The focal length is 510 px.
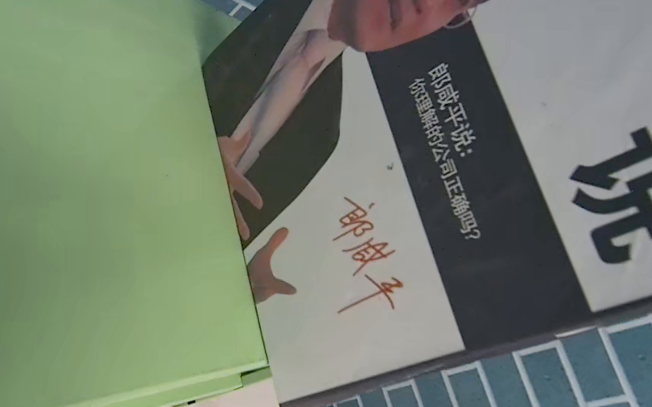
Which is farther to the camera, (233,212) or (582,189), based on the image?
(233,212)

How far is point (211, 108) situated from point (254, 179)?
0.05 m

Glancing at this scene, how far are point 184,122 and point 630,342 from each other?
51.1cm

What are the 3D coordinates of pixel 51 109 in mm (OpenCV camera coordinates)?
(-103, -33, 179)

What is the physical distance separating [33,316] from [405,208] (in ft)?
0.44

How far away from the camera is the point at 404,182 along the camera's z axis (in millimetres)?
200

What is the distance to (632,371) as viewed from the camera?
56.3cm

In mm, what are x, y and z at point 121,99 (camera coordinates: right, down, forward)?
(-89, -41, 213)

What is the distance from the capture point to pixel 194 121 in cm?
24.9

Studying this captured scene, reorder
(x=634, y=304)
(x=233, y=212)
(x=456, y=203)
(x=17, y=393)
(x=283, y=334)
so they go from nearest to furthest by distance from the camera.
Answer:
(x=17, y=393)
(x=634, y=304)
(x=456, y=203)
(x=283, y=334)
(x=233, y=212)

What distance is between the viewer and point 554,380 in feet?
1.95

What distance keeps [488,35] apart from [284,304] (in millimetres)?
118

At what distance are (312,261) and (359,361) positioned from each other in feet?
0.14

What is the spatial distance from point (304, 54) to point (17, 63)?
11.9 centimetres

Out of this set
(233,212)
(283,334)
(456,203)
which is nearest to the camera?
(456,203)

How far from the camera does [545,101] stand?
0.18 m

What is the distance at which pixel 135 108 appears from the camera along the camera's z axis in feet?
0.71

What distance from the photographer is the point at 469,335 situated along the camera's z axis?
0.18 m

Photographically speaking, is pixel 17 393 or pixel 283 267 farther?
pixel 283 267

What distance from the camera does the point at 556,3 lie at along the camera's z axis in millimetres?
186

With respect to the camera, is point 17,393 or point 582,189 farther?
point 582,189

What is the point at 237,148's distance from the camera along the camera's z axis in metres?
0.25

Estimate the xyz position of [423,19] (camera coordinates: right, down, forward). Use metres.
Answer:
(0.032, -0.060, 0.209)
